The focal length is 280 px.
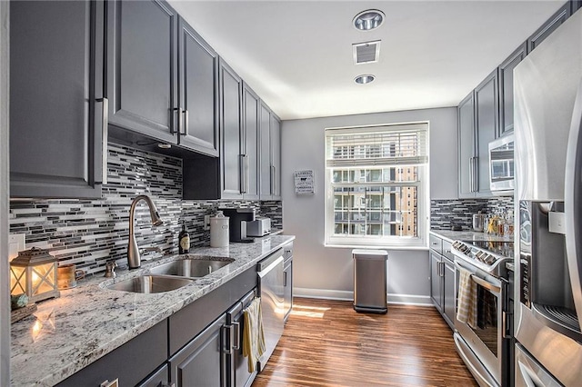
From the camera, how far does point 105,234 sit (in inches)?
60.8

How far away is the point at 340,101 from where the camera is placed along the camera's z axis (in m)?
3.27

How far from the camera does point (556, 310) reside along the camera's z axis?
1.05 m

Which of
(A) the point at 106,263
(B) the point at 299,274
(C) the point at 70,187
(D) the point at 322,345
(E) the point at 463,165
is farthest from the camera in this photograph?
(B) the point at 299,274

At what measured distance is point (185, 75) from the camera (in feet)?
5.62

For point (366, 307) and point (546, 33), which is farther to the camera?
point (366, 307)

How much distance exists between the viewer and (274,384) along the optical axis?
206 cm

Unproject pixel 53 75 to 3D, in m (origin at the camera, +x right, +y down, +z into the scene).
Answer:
(-0.76, -0.38, 0.90)

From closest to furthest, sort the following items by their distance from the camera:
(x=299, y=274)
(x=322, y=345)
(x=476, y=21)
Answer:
(x=476, y=21) < (x=322, y=345) < (x=299, y=274)

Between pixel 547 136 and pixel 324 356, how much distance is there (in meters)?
2.23

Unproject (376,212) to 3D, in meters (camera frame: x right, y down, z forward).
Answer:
(1.20, 0.26, 3.91)

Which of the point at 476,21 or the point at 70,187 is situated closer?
the point at 70,187

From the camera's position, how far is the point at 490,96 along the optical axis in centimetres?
254

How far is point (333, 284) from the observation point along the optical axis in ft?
12.6

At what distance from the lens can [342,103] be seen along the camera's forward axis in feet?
11.0

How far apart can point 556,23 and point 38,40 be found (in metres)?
2.59

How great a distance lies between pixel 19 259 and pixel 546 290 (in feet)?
6.56

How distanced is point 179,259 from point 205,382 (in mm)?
840

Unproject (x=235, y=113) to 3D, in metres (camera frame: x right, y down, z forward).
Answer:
(-0.48, -0.69, 2.40)

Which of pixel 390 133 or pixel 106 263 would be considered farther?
pixel 390 133

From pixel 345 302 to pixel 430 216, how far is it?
1571 mm

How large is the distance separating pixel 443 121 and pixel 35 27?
3852 millimetres

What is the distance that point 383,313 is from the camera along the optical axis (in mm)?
3307
